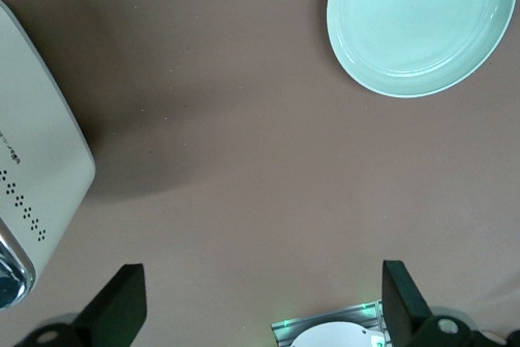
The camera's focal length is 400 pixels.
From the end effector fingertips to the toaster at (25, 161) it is 11.0 in.
